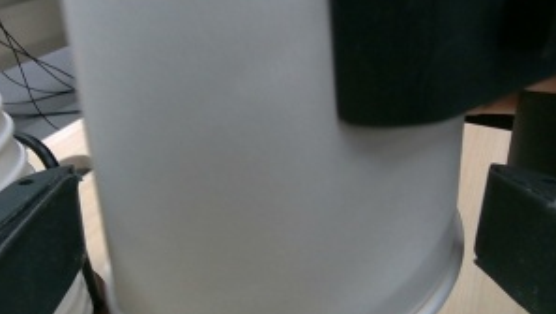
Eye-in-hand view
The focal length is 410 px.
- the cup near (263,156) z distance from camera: 0.048 m
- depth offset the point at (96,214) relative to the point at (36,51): -1.159 m
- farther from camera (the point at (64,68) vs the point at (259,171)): The point at (64,68)
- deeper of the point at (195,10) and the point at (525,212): The point at (525,212)
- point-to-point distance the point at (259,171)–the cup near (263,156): 0.002 m
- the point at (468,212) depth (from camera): 0.332 m
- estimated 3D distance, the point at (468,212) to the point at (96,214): 0.309 m
